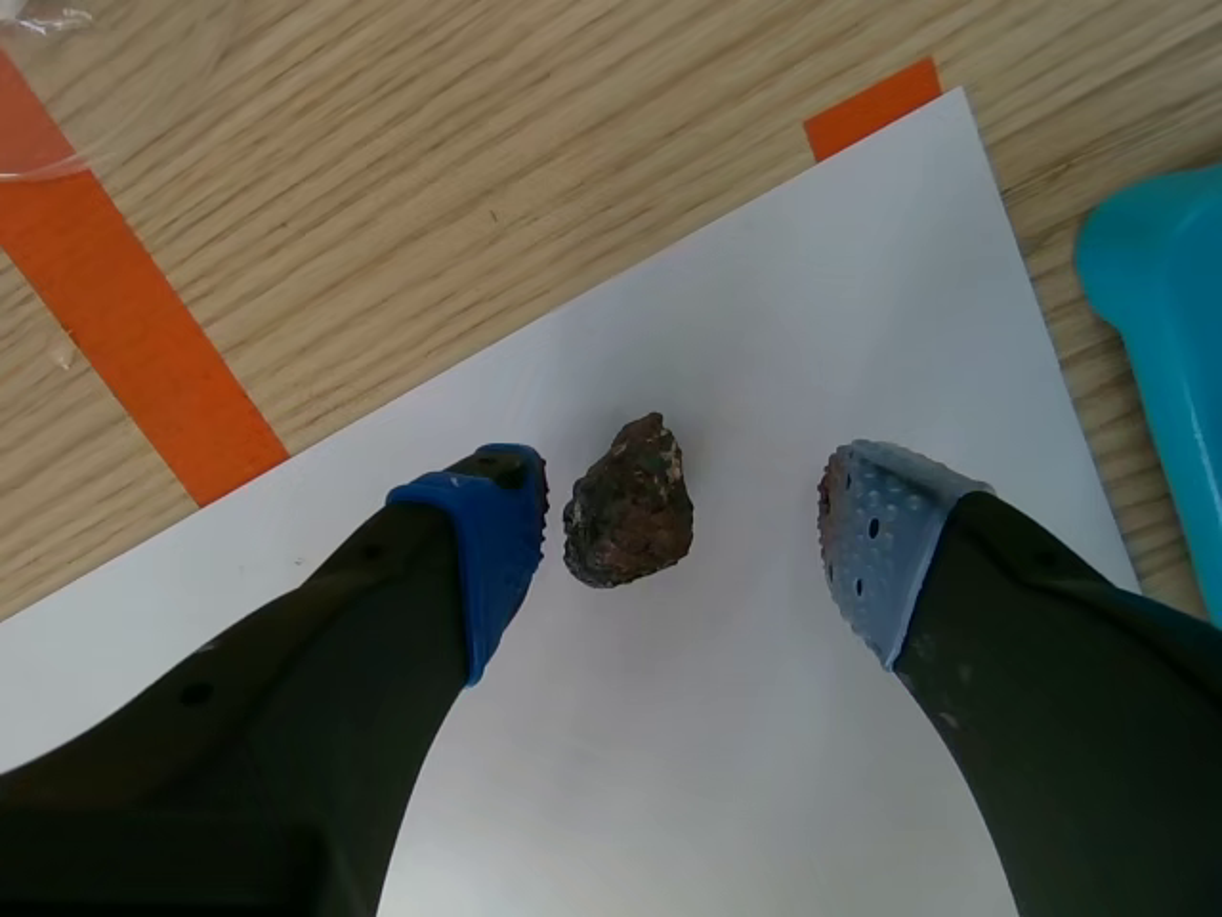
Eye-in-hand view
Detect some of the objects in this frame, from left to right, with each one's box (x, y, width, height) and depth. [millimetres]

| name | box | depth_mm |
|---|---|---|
| orange tape strip | [0, 53, 288, 453] | 117 |
| white paper sheet | [0, 92, 1134, 825] | 143 |
| clear plastic container | [0, 0, 239, 181] | 109 |
| dark brown rock | [563, 413, 130, 175] | 108 |
| orange tape strip | [806, 57, 135, 103] | 109 |
| turquoise plastic container | [1077, 166, 145, 461] | 102 |

